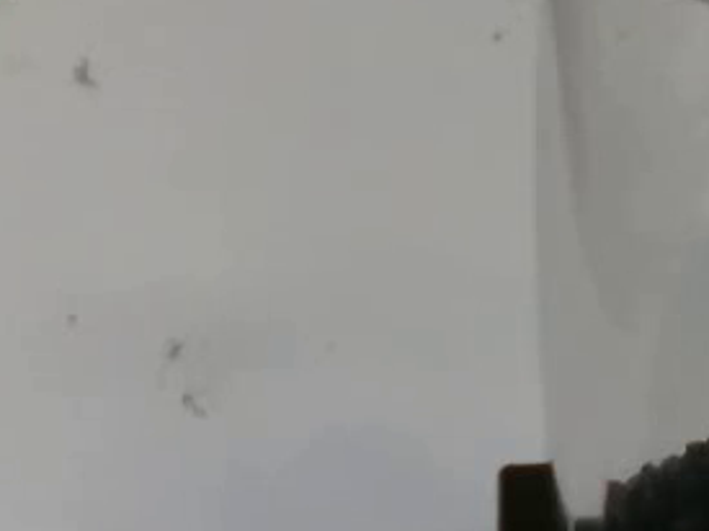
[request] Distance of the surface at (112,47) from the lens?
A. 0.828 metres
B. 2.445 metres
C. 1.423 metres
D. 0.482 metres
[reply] D
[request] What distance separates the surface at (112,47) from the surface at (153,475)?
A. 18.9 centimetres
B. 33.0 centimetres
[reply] A
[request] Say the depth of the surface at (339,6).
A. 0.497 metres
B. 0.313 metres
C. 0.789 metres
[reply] A
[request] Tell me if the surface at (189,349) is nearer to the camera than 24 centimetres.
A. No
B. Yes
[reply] A
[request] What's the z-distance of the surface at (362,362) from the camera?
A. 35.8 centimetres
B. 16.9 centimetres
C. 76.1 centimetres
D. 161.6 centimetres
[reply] A
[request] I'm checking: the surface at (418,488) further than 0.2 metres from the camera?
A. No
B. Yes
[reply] B
